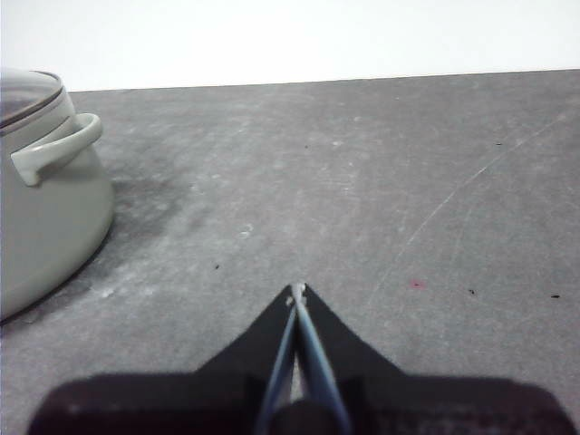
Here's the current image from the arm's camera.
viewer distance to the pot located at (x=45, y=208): 0.290 meters
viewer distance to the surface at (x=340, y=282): 0.309 meters
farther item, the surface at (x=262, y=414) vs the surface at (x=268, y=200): the surface at (x=268, y=200)
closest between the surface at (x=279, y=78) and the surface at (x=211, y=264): the surface at (x=211, y=264)
